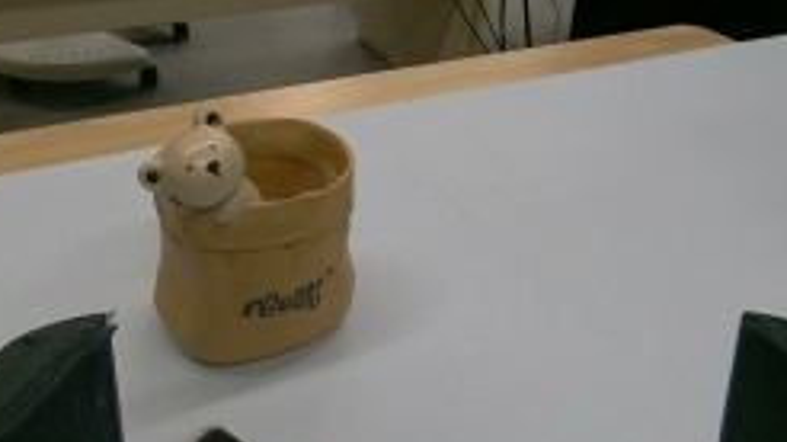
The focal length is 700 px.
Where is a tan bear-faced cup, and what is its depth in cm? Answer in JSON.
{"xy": [257, 264], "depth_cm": 25.5}
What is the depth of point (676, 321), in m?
0.320
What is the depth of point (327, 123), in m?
0.458
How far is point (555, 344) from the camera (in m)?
0.305
